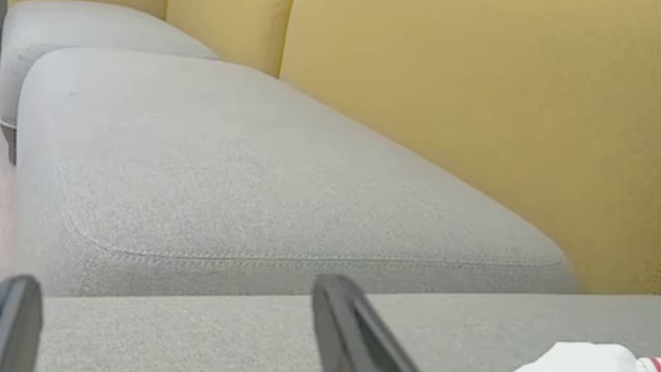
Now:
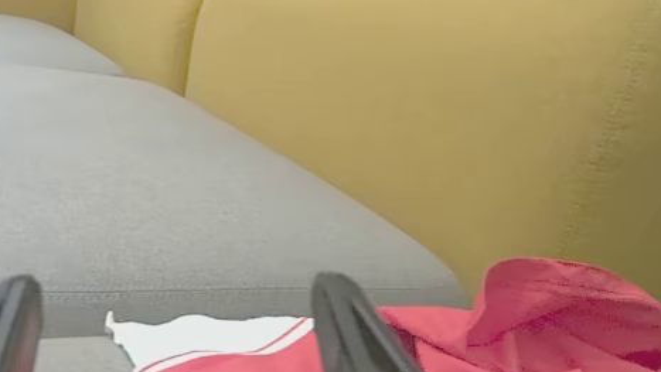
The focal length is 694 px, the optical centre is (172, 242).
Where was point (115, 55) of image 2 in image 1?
[208, 40]
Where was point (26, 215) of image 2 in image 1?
[142, 187]
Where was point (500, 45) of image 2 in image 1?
[618, 21]
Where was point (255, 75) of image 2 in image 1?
[354, 56]
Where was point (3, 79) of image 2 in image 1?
[106, 63]
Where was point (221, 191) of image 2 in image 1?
[326, 167]
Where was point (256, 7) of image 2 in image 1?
out of view
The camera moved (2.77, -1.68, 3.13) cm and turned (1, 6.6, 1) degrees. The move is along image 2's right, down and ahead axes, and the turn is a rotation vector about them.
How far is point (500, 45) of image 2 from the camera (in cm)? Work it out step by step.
Match in image 1: (618, 21)
Lens distortion: too large to triangulate
Estimated depth ≈ 77.4 cm
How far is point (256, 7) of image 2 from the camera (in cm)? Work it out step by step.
Match in image 1: out of view, so can't triangulate
Estimated depth ≈ 134.4 cm
